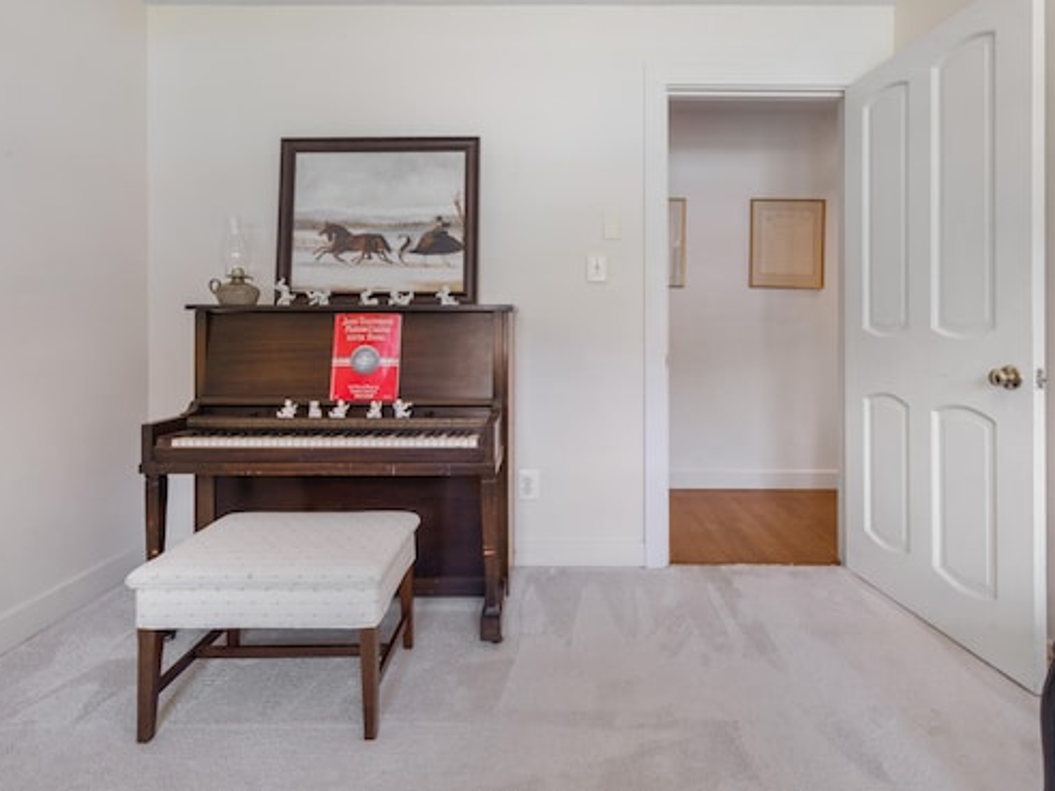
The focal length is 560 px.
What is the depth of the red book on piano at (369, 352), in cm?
195.5
